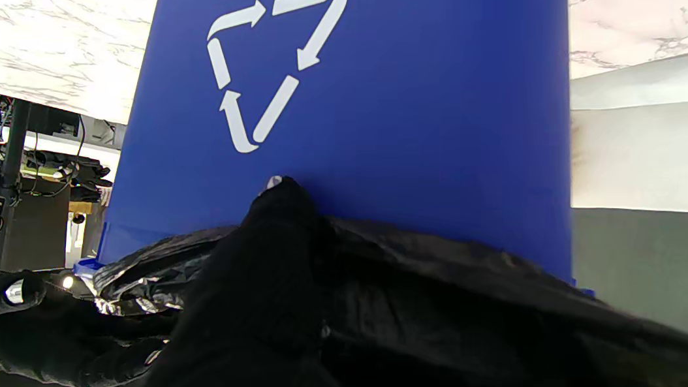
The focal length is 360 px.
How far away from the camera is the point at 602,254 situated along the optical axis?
0.471 metres

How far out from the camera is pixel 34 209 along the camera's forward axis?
43.52 inches

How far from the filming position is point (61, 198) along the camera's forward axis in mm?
1205

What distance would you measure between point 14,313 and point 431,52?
306mm

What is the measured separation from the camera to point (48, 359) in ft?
0.760

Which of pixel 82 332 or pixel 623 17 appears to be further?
pixel 623 17

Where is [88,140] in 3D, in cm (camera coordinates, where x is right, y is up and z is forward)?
(-88.2, 18.2, 124.4)

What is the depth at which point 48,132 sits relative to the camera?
1.130 meters

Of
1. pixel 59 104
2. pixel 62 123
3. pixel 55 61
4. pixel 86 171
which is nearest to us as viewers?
pixel 55 61

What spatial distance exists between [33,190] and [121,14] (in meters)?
1.001

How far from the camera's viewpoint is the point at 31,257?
110.3cm

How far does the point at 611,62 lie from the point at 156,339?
499mm

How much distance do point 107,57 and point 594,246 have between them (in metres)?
0.729

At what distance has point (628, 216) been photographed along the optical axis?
0.460 m

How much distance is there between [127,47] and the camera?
473mm

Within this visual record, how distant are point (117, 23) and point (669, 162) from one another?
68.7 cm

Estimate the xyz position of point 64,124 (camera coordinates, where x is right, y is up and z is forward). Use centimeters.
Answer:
(-91.4, 22.5, 117.7)

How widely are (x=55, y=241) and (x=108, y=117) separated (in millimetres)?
643

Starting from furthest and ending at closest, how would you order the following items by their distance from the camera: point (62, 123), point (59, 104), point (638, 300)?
point (62, 123) > point (59, 104) > point (638, 300)

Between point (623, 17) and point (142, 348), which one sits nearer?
point (142, 348)

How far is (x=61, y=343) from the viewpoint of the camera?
0.781 feet

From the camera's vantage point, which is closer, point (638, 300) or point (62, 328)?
point (62, 328)

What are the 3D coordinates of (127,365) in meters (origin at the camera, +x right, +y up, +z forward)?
(-0.148, -0.118, 0.241)
